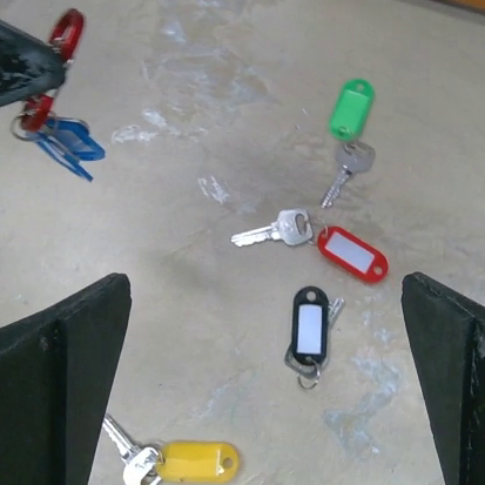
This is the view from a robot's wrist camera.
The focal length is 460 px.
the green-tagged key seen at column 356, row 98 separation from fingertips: 213 mm
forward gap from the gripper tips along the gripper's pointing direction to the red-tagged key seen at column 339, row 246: 97 mm
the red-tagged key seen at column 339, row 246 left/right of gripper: right
